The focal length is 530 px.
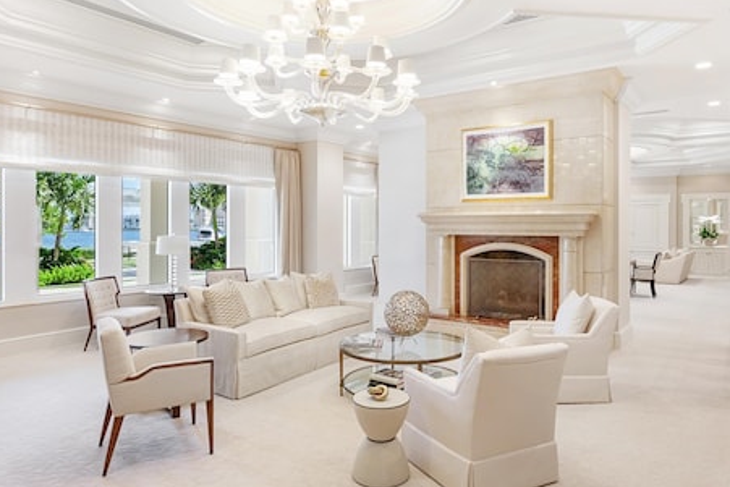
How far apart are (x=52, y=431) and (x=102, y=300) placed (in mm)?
2729

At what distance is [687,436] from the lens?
3.54m

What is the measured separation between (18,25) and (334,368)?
422 cm

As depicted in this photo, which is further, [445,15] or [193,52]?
[193,52]

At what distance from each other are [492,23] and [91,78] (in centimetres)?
434

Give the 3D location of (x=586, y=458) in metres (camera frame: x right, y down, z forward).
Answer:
(1.36, 1.31, 3.24)

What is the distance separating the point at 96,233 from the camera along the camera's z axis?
6.92m

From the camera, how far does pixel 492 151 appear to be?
21.1 ft

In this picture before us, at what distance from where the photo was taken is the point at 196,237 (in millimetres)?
8201

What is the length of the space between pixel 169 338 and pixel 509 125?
444cm

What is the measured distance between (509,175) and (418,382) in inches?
151

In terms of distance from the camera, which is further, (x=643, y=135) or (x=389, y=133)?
(x=643, y=135)

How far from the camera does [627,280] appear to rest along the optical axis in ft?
20.9

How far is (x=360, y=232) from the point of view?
10.9m

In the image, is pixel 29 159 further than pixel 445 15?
Yes

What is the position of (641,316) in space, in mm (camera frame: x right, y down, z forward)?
(4255, 1115, 7976)

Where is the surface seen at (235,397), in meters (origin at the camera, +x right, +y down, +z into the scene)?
(-1.04, 1.24, 4.47)

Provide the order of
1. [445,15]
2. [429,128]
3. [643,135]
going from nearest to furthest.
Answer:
[445,15], [429,128], [643,135]

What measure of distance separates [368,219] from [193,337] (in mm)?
6981

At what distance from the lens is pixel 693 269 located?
13.8 metres

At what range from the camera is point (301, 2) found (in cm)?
353

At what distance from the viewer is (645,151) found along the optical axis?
1151 centimetres

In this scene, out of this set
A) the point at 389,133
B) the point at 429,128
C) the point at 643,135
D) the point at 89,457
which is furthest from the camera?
the point at 643,135
